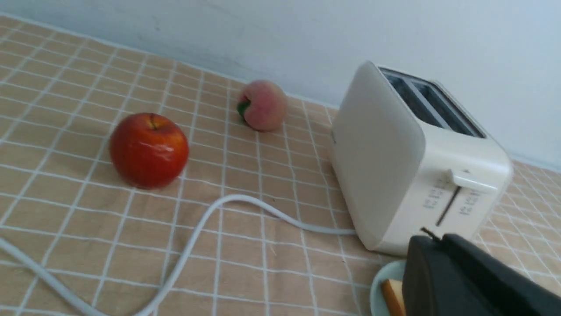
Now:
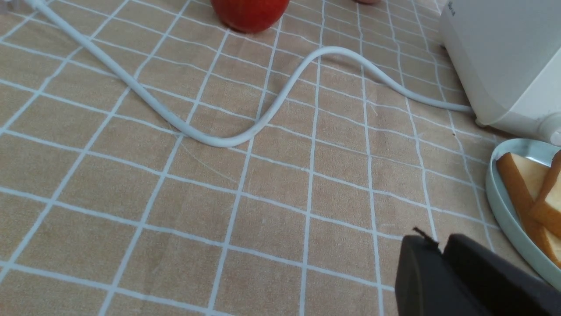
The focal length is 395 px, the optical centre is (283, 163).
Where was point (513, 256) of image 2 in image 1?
out of view
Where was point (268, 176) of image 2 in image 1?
out of view
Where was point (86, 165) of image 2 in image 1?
out of view
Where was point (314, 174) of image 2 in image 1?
out of view
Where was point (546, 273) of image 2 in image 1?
out of view
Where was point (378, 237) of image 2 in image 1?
out of view
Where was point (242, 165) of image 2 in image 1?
out of view
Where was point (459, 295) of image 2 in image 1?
on the gripper
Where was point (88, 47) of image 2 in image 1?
out of view
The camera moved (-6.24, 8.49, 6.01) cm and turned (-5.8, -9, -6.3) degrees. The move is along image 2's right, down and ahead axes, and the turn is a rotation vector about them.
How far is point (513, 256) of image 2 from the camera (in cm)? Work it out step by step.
Match in image 1: out of view, so can't triangulate
Depth: about 28.9 cm
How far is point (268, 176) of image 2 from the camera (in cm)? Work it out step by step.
Match in image 1: out of view, so can't triangulate
Depth: about 25.9 cm
